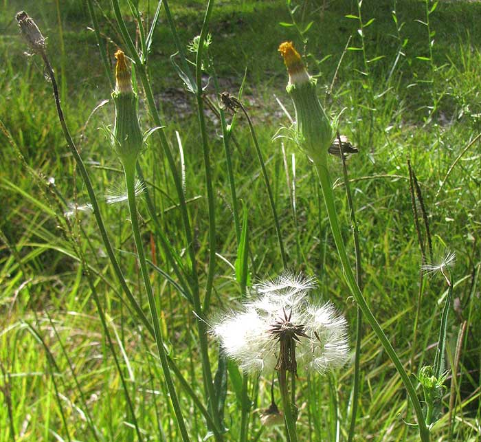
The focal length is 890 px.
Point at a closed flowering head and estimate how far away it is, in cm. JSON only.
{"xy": [306, 107], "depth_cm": 25.0}
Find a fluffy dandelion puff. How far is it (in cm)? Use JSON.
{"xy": [284, 330], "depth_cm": 25.9}
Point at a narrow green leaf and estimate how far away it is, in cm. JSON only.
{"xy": [442, 335], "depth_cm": 26.8}
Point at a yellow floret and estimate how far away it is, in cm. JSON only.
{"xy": [122, 74], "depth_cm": 26.0}
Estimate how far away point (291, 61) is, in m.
0.245
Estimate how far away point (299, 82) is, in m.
0.250
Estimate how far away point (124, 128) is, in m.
0.267
